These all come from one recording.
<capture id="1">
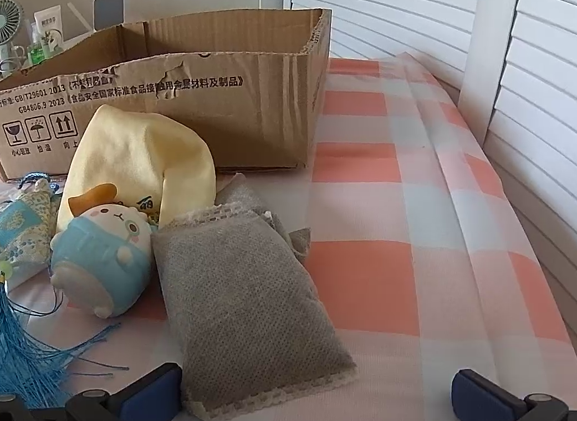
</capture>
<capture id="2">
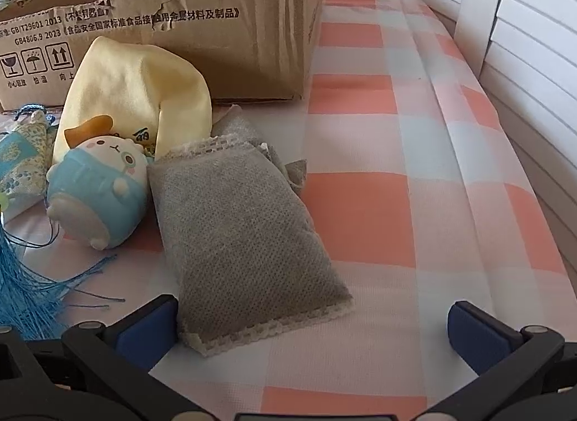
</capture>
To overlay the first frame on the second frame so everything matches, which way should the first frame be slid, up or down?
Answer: up
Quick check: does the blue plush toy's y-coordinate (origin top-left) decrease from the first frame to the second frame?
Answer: yes
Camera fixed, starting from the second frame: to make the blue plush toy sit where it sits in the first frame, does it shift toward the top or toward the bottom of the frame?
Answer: toward the bottom
